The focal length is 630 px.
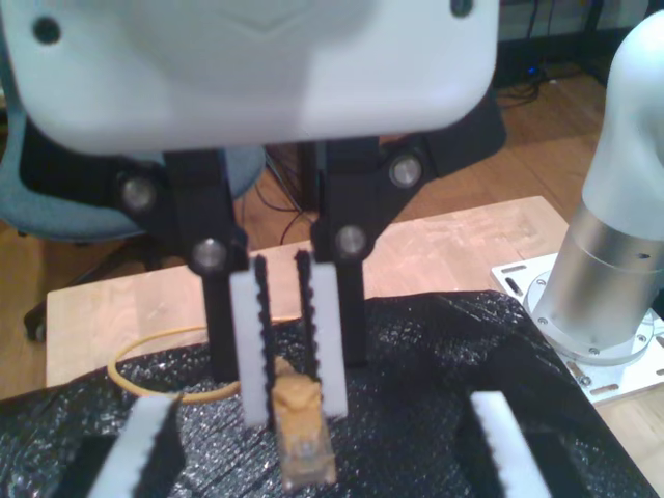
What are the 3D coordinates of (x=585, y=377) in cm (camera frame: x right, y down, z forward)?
(22.8, 11.2, 57.7)

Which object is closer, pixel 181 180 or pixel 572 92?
pixel 181 180

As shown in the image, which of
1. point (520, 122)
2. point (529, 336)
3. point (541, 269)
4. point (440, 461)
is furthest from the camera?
point (520, 122)

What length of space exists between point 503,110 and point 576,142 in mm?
281

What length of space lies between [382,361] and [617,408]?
22.8 centimetres

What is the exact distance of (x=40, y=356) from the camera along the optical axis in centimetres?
143.5

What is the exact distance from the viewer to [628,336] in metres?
0.589

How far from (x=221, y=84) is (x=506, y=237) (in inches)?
25.24

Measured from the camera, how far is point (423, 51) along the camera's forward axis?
10.6 cm

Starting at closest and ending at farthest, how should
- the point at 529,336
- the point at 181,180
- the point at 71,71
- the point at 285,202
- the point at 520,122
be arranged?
the point at 71,71 < the point at 181,180 < the point at 529,336 < the point at 285,202 < the point at 520,122

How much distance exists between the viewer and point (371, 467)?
0.431 m

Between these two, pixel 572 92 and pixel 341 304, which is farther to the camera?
pixel 572 92

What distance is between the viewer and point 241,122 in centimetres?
10.8

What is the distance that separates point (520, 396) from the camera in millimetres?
479

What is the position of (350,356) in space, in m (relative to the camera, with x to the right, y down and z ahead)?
(0.004, 0.025, 0.152)

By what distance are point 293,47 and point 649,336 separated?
1.952 ft

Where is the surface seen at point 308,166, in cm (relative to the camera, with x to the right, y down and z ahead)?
(-6.8, -24.0, 173.7)

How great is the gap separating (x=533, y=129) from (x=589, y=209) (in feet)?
5.829

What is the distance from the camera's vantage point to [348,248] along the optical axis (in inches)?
5.60

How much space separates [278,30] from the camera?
0.102 meters

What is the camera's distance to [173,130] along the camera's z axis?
0.353ft

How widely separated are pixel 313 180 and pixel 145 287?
1166 mm

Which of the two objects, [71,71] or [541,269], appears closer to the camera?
[71,71]
